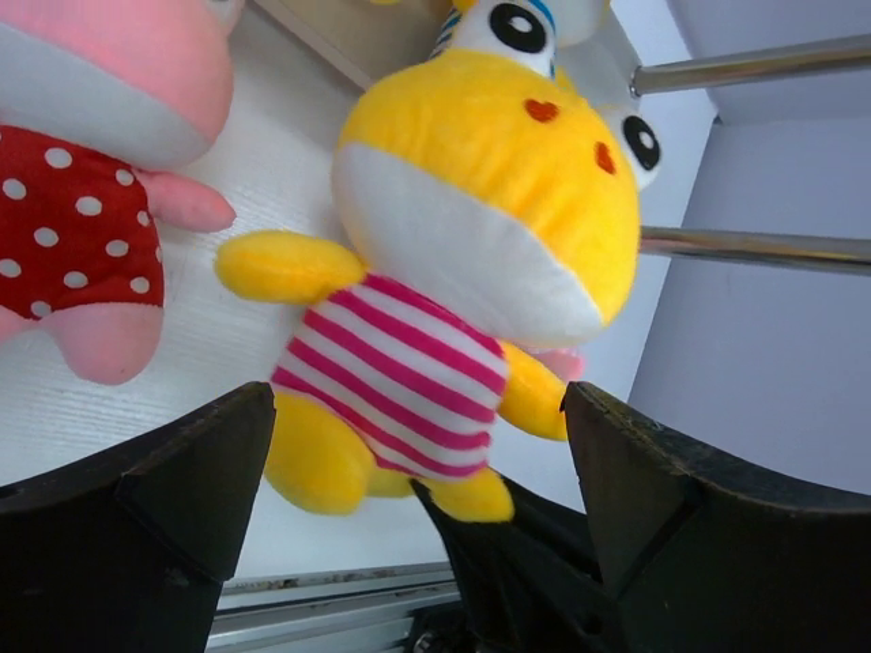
How far ahead, along the approach direction, is the red polka-dot outfit @ (79, 244) from the gripper fingers (metres)?
0.081 metres
In the direction the gripper is pointing, how far off is the yellow toy @ (485, 189) (metres)?
0.054 metres
Should the TCP slide left or right to align with the yellow toy @ (485, 189)?
right
